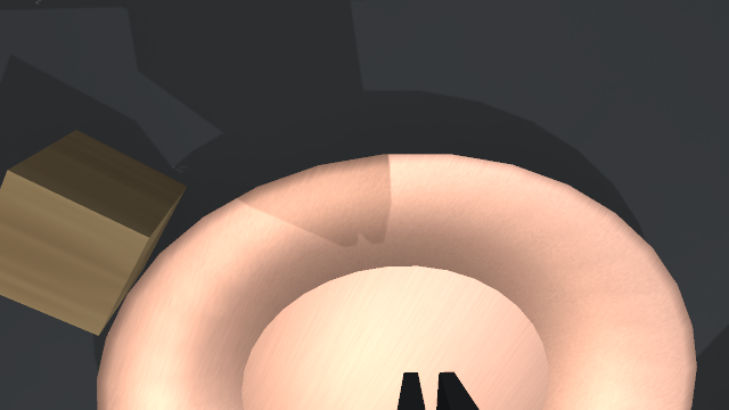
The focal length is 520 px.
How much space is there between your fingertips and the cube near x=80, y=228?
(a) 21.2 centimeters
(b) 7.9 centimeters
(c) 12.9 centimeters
b

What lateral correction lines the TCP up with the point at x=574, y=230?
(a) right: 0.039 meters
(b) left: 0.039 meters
a

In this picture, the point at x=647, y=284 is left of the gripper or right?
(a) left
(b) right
b

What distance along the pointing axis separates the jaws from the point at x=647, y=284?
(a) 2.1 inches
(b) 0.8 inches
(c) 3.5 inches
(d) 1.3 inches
d

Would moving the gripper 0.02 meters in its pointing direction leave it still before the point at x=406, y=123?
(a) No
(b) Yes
b

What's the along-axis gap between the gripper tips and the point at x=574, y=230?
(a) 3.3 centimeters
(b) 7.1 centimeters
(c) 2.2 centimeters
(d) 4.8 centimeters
a

